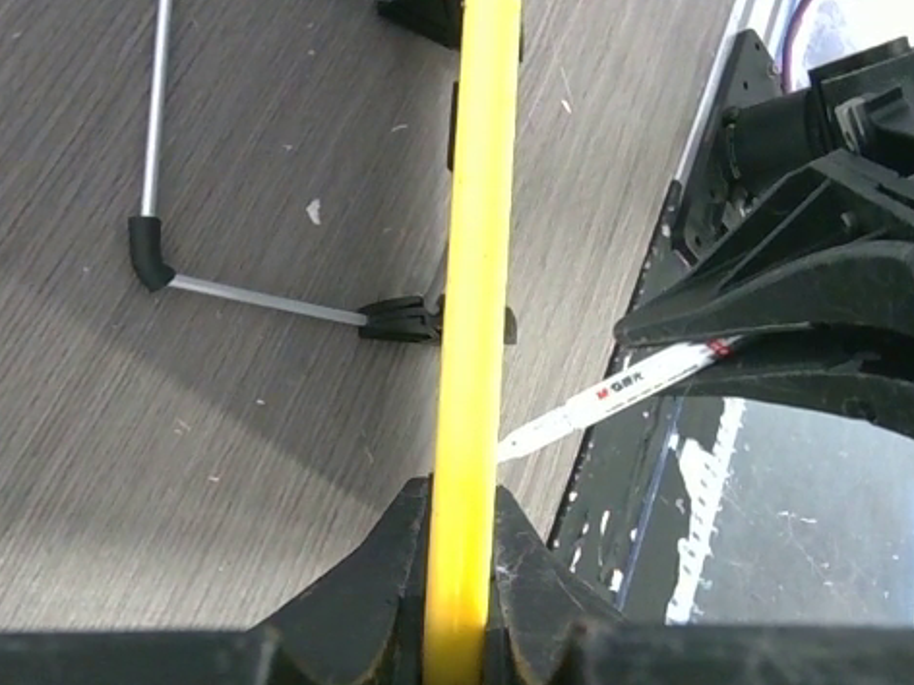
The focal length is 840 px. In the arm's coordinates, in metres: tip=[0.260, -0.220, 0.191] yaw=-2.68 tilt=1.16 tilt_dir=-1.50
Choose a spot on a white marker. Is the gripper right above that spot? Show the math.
White marker: pixel (680, 362)
Going straight down, the gripper lands at: (108, 507)
Error right in the image ≈ 0.115 m
Error up in the image ≈ 0.043 m
Image right, in the arm's axes = (cos(yaw), sin(yaw)) = (cos(-2.68), sin(-2.68)) = (-0.895, -0.445)
Image up, in the arm's axes = (-sin(yaw), cos(yaw)) = (0.445, -0.895)
Move = error right × image right + error up × image up = 0.115 × (-0.895, -0.445) + 0.043 × (0.445, -0.895) = (-0.084, -0.090) m
New position = tip + move = (0.260, -0.220) + (-0.084, -0.090) = (0.176, -0.310) m
Distance to move = √((-0.084)² + (-0.090)²) = 0.123 m
Lined up (within 0.02 m)? 0.123 ≥ 0.02, so no
